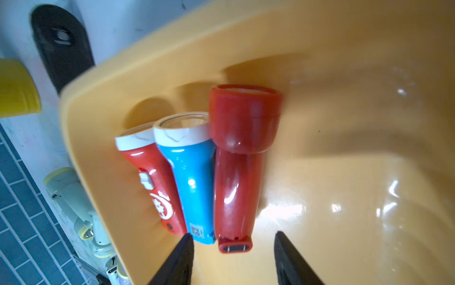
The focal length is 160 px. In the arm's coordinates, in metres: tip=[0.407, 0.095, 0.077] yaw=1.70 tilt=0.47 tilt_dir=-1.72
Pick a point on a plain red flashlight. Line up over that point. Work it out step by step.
Plain red flashlight: pixel (236, 172)
Where the gripper would land: (246, 210)
Gap right in the image ≈ -0.007 m
Gap up in the image ≈ 0.028 m
Image right, in the arm's axes = (cos(yaw), sin(yaw)) = (cos(1.70), sin(1.70)) = (-0.129, 0.992)
Image up, in the arm's axes = (-sin(yaw), cos(yaw)) = (-0.992, -0.129)
Move = gap right · image right + gap up · image up = -0.007 · (-0.129, 0.992) + 0.028 · (-0.992, -0.129) = (-0.027, -0.011) m
Goal = tip + move = (0.407, 0.095) + (-0.027, -0.011) = (0.380, 0.084) m
Distance to move = √((-0.027)² + (-0.011)²) = 0.029 m
Already lined up (within 0.02 m)? 0.029 ≥ 0.02, so no
